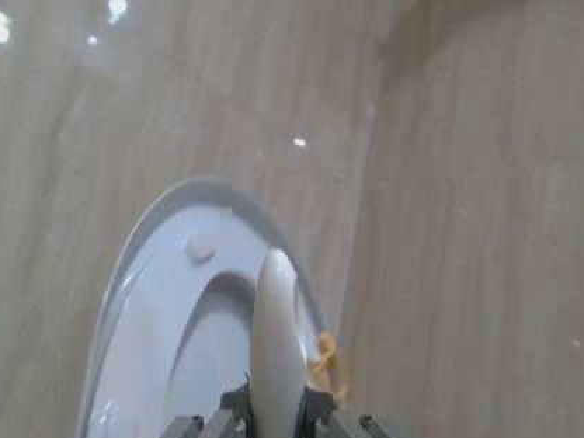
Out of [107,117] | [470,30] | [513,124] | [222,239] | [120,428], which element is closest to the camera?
[120,428]

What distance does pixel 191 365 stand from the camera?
591 millimetres

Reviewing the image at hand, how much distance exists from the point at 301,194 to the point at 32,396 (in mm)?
651

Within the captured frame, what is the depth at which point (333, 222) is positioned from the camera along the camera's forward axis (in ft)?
3.770

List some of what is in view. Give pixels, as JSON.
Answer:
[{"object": "handle", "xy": [281, 333]}]

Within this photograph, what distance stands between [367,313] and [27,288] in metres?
0.729

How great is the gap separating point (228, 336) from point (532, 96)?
0.685 metres

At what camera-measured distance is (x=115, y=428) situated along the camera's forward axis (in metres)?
0.443

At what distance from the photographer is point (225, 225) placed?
65.6 centimetres

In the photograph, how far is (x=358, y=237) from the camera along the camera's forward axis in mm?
1180

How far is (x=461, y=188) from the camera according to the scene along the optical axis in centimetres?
98.7

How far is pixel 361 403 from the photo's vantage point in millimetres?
1025

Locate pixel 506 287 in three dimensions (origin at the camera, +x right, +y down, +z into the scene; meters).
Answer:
(0.386, 0.095, 0.848)

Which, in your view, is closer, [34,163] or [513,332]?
[34,163]

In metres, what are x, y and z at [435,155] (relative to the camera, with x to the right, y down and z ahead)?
(0.319, -0.106, 1.061)

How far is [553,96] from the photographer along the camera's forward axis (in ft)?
2.885

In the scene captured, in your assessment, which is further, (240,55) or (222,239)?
(240,55)

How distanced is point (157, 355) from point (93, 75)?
0.462 metres
